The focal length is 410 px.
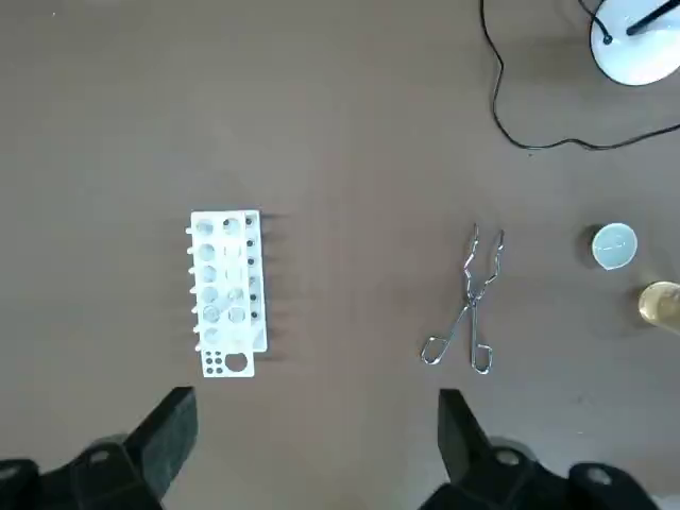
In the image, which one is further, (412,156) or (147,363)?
(147,363)

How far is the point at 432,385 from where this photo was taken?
65.8 centimetres

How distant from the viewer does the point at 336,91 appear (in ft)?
1.934

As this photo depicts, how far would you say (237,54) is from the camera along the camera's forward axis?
0.583 metres

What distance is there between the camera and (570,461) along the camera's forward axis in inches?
26.63

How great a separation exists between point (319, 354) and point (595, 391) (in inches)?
17.63

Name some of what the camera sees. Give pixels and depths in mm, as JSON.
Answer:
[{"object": "test-tube rack", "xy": [225, 294], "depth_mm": 544}]

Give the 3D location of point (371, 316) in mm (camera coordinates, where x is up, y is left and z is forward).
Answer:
(-86, -46, 641)

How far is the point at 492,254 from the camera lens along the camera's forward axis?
2.046 feet

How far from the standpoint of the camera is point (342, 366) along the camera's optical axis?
2.149ft

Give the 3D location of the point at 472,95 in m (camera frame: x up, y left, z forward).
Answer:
(0.238, -0.187, 0.588)

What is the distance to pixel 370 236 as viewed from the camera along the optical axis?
62.2 centimetres

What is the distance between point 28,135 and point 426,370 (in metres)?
0.700

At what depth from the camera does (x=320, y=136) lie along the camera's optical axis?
600 mm

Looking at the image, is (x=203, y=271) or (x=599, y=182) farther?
(x=599, y=182)

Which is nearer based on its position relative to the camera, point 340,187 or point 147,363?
point 340,187

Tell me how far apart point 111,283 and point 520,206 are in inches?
25.04

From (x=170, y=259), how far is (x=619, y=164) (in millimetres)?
687
